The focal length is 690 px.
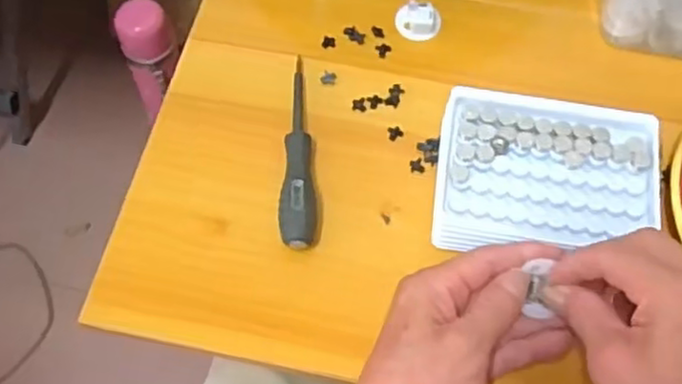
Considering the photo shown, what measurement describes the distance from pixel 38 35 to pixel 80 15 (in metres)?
0.081

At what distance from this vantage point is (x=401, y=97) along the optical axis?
1.568ft

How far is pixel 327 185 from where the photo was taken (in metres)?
0.448

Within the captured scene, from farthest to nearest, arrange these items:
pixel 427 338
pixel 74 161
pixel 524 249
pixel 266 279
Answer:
1. pixel 74 161
2. pixel 266 279
3. pixel 524 249
4. pixel 427 338

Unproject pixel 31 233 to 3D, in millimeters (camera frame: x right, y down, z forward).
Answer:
(-459, 62, 1031)

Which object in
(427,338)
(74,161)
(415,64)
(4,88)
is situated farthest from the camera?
(74,161)

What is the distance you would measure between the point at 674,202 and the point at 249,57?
289mm

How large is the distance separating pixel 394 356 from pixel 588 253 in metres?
0.111

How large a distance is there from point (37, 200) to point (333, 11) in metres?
0.705

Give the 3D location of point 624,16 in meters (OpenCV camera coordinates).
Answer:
(0.191, -0.118, 0.468)

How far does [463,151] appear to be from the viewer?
423 mm

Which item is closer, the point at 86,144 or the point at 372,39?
the point at 372,39

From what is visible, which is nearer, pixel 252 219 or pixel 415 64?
pixel 252 219

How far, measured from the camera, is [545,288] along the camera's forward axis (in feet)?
1.213

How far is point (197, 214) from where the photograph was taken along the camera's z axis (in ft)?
1.422

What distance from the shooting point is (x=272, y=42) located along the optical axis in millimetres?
489

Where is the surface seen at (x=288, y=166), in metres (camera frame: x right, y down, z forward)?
(-0.033, -0.016, 0.440)

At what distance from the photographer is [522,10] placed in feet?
1.672

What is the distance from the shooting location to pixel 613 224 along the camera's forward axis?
0.406m

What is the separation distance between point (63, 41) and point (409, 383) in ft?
2.825

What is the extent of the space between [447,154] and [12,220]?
796mm

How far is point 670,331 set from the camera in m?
0.302

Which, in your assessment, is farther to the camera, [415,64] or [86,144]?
[86,144]
